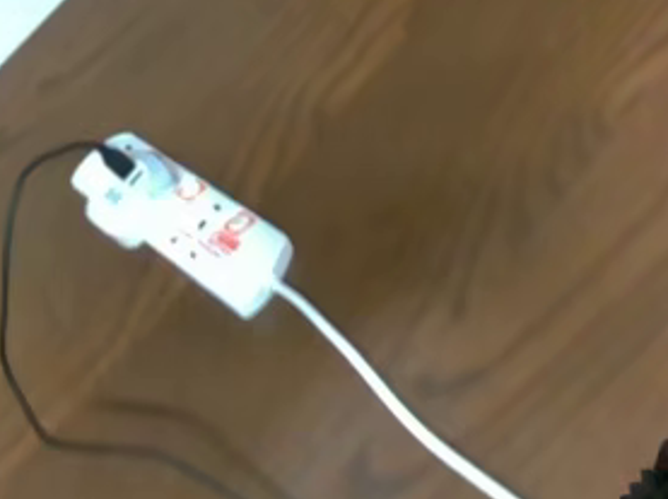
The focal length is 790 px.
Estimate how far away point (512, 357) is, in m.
0.484
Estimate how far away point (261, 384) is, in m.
0.536
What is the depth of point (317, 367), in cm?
52.7
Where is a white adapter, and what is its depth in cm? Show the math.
Location: (162, 208)
Endpoints: (159, 254), (206, 181)
Size in pixels = sqrt((206 - 159)**2 + (254 - 181)**2) = 87 px
True size ~ 6.6 cm
Distance from the camera = focal length * true size / size in pixels = 790 * 6.6 / 87 = 59.9 cm
